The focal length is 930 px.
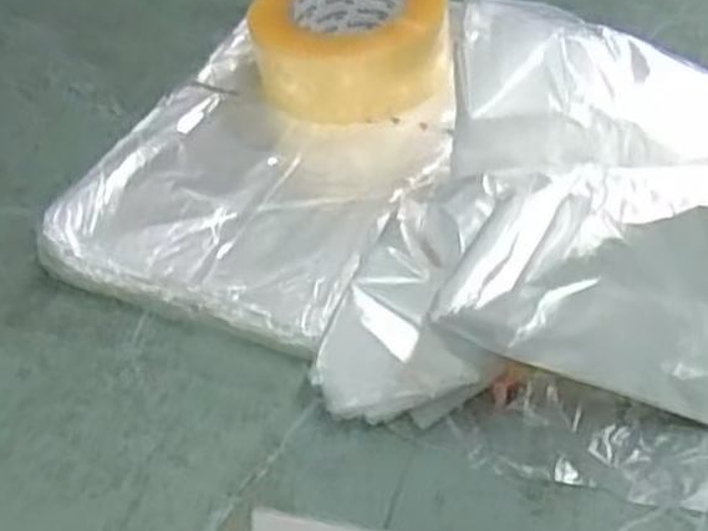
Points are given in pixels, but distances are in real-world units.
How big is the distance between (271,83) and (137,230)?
0.143 metres

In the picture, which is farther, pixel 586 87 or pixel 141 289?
pixel 141 289

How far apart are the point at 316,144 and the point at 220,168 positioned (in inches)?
2.50

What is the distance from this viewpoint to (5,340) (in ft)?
1.822

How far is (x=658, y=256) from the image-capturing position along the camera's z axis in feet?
1.325

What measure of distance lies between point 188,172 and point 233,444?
19.1cm

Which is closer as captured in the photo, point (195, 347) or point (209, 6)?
point (195, 347)

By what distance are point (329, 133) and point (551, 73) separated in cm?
19.6

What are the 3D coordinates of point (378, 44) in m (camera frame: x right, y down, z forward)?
(0.017, -0.150, 0.628)

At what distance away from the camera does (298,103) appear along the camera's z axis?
0.624 m

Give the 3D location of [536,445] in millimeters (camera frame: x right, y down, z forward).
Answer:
(89, 88, 451)

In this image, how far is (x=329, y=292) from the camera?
19.72 inches

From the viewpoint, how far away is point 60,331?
1.824 feet

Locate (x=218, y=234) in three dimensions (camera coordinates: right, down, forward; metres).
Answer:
(-0.080, -0.018, 0.554)

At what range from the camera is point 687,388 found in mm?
431

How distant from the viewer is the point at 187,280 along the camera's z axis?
534mm

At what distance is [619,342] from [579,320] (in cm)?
2.5

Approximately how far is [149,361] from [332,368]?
0.124 meters

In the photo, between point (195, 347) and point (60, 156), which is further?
point (60, 156)

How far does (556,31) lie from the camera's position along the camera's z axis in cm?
46.7

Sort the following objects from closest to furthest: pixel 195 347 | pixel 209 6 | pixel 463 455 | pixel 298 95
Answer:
1. pixel 463 455
2. pixel 195 347
3. pixel 298 95
4. pixel 209 6

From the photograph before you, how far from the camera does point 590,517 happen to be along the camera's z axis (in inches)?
16.70

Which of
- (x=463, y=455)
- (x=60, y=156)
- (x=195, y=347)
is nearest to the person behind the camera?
(x=463, y=455)
